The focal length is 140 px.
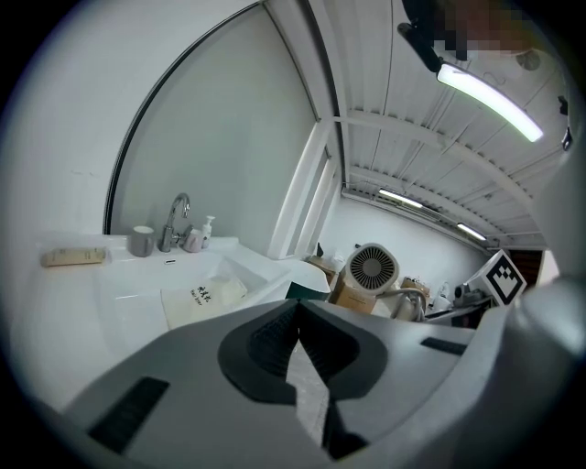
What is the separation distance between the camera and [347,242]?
454.6cm

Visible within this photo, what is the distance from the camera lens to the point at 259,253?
162.5 cm

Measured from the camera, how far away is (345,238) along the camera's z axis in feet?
14.995

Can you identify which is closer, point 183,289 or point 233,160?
point 183,289

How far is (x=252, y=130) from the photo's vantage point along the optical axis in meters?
0.890

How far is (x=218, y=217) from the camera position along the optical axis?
2.999 feet

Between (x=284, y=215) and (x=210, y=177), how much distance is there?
114.0 centimetres

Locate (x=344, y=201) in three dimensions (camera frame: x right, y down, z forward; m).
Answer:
(1.717, -1.091, 4.649)

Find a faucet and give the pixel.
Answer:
(166, 238)

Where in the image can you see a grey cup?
(139,241)

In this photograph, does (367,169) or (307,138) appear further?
(367,169)

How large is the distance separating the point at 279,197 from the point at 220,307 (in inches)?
55.32

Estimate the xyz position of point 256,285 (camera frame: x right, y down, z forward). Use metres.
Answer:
(-0.195, 0.262, 0.647)

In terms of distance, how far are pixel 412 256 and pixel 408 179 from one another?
8.928ft

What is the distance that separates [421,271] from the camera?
147.24 inches

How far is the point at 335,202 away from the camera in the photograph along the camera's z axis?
4.249 meters

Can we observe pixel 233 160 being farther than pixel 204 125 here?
Yes

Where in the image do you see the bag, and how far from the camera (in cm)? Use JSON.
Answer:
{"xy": [203, 296], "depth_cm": 43.9}

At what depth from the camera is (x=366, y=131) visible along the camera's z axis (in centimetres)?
197.6

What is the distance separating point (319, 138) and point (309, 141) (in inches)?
5.50
